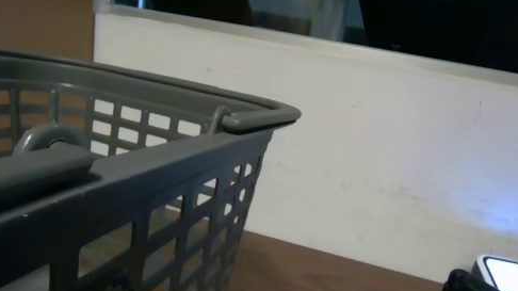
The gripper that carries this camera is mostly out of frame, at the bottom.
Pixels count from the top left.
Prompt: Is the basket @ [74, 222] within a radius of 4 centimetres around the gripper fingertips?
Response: No.

